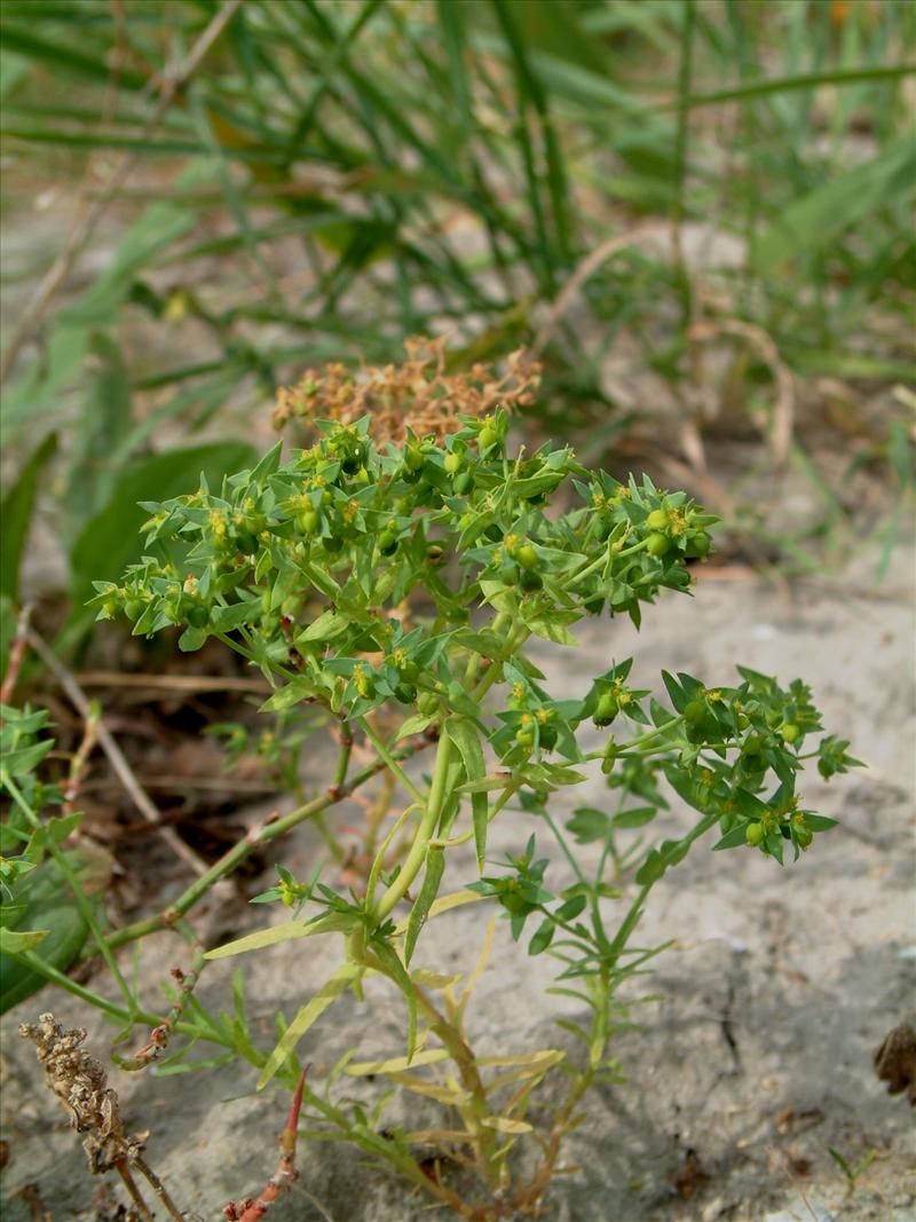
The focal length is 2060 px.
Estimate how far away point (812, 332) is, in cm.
50.0
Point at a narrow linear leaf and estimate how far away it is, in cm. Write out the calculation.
Location: (474, 773)
Opposite edges: (462, 717), (482, 872)
Size in pixels = √((482 − 462)² + (872 − 717)²) = 156 px
True size ≈ 1.9 cm
Distance = focal length × true size / size in pixels = 2060 × 1.9 / 156 = 25.1 cm
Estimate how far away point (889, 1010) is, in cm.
32.8
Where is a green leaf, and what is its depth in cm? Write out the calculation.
Location: (128, 517)
Opposite edges: (72, 573), (238, 441)
Size in pixels = √((238 − 72)² + (573 − 441)²) = 212 px
True size ≈ 4.2 cm
Distance = focal length × true size / size in pixels = 2060 × 4.2 / 212 = 40.8 cm
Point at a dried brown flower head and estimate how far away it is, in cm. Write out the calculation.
Location: (408, 393)
Opposite edges: (276, 407), (537, 383)
Size in pixels = √((537 − 276)² + (407 − 383)²) = 262 px
True size ≈ 4.2 cm
Distance = focal length × true size / size in pixels = 2060 × 4.2 / 262 = 33.0 cm
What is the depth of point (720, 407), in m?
0.492
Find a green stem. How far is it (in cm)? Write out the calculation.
Location: (250, 850)
Opposite edges: (110, 945), (423, 740)
Size in pixels = √((423 − 110)² + (945 − 740)²) = 374 px
True size ≈ 5.3 cm
Distance = focal length × true size / size in pixels = 2060 × 5.3 / 374 = 29.2 cm
